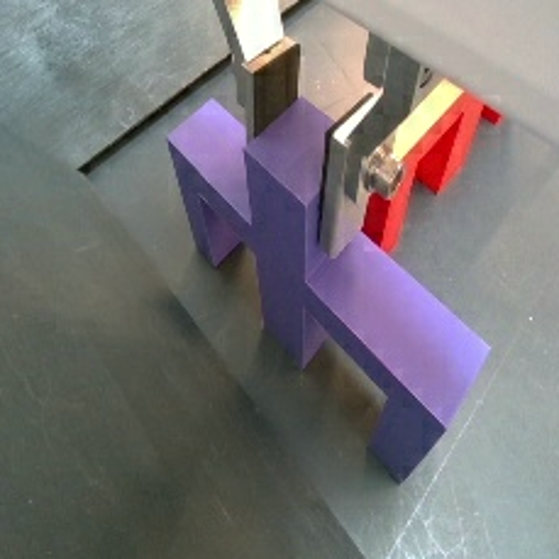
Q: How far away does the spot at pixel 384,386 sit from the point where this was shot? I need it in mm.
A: Close to 154 millimeters.
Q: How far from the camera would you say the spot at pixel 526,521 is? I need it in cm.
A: 17.2 centimeters.
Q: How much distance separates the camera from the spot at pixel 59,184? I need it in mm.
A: 232 millimeters from the camera.
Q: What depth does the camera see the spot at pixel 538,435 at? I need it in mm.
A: I'd estimate 186 millimeters.
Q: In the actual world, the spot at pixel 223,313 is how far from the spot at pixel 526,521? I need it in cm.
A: About 16.6 centimeters.
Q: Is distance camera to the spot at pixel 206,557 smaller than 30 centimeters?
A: yes
